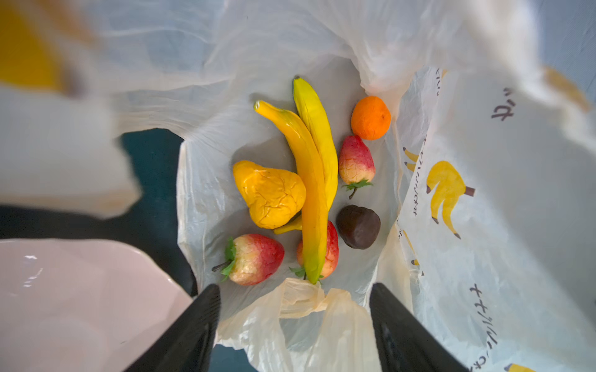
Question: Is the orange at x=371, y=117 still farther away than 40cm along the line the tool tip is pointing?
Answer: no

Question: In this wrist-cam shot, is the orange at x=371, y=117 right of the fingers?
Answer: yes

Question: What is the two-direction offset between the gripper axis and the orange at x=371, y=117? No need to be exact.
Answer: right 0.11m / up 0.03m

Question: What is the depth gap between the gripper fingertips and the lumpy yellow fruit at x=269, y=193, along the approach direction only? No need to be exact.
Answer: 0.12m

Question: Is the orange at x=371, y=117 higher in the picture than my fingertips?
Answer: yes

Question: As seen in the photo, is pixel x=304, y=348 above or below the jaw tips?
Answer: below

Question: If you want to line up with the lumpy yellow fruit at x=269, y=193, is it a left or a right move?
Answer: left

